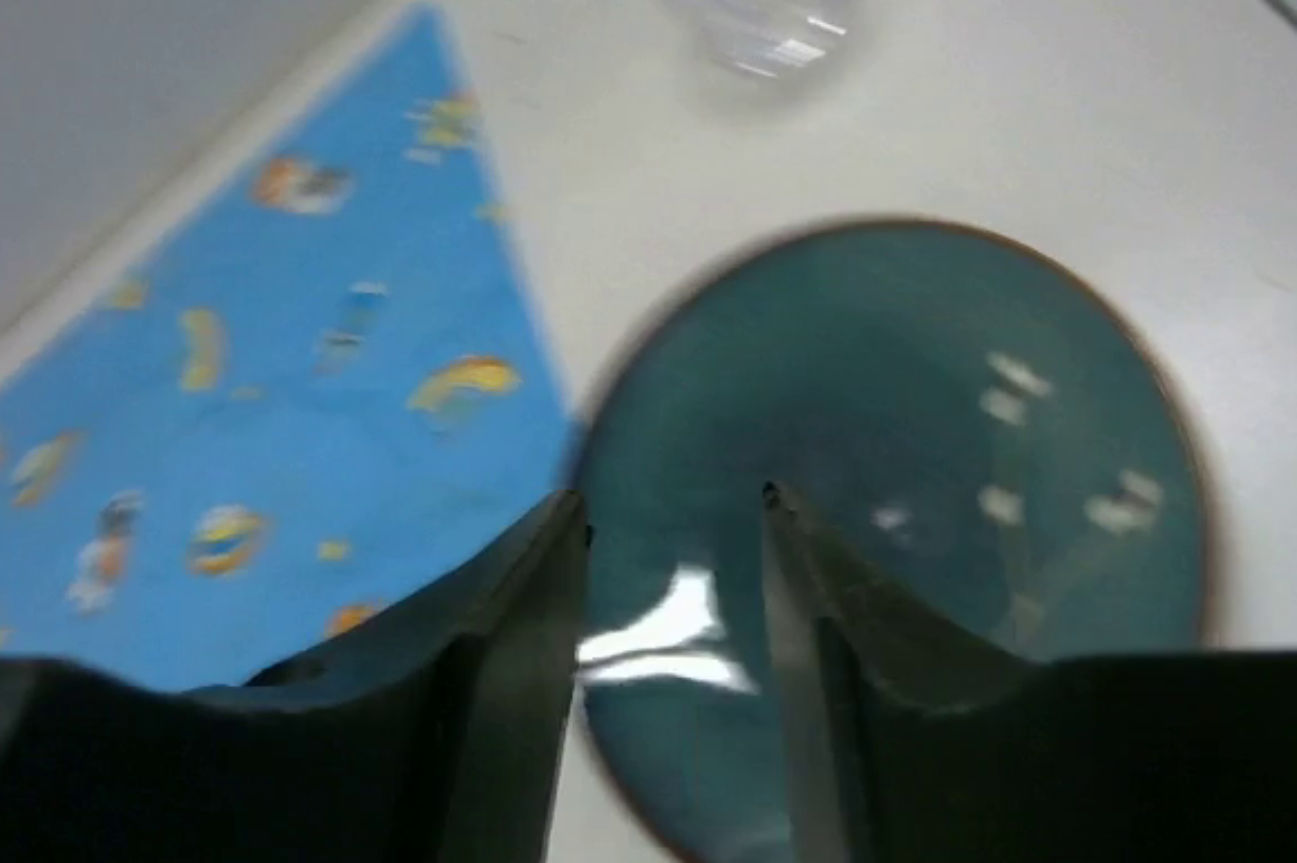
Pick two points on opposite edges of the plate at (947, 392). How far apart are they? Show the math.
True size: about 21.1 cm
Opposite edges: (584, 700), (1136, 343)
Size in pixels = sqrt((1136 - 584)^2 + (700 - 343)^2) = 657 px
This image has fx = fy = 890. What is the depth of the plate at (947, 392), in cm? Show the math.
Distance = focal length * true size / size in pixels = 890 * 21.1 / 657 = 28.6 cm
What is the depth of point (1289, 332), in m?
0.249
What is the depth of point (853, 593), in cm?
9.4
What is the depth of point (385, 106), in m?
0.496
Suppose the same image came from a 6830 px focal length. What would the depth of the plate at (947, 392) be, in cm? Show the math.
Distance = focal length * true size / size in pixels = 6830 * 21.1 / 657 = 219.4 cm
